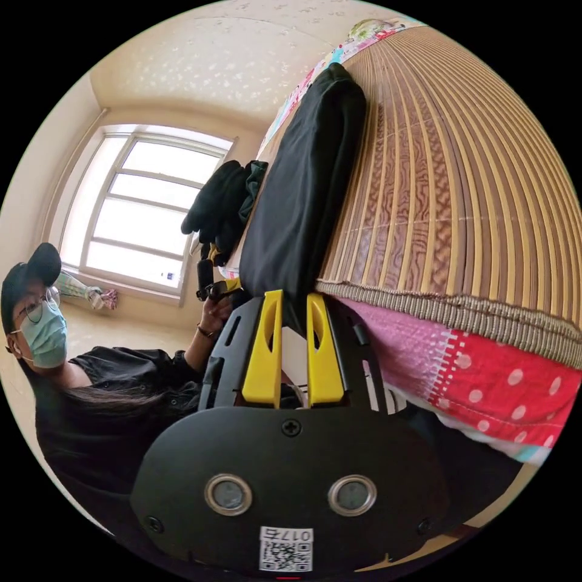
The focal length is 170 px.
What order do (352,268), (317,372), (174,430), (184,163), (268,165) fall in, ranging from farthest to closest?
(184,163) > (268,165) > (352,268) > (317,372) > (174,430)

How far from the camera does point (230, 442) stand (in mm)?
38

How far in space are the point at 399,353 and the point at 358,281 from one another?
1.88 inches

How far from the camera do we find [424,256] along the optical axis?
0.065 meters

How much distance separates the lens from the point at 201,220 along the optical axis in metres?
0.530

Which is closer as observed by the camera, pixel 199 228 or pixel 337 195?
pixel 337 195

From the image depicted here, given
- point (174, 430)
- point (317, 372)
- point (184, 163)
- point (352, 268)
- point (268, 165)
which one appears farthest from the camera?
point (184, 163)

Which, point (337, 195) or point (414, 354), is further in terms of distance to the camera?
point (337, 195)

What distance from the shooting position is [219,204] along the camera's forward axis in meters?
0.495

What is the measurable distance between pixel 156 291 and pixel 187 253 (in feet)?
1.635

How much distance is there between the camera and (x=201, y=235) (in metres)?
0.574

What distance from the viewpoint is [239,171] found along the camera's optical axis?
54.0cm

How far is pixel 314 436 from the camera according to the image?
0.137ft

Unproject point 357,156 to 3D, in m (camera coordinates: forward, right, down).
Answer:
(0.118, 0.060, -0.131)

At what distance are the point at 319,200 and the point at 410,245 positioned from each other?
8.7 centimetres

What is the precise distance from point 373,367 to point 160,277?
1.877 m

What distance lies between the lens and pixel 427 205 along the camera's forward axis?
2.51 inches

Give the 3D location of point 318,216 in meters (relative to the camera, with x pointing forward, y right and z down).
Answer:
(0.132, 0.022, -0.068)

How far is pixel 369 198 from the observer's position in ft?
0.329

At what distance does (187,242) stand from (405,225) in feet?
5.775

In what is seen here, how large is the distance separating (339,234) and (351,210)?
0.022m

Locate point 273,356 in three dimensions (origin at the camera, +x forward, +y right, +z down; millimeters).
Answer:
(75, -9, 26)

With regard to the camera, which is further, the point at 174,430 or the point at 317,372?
the point at 317,372
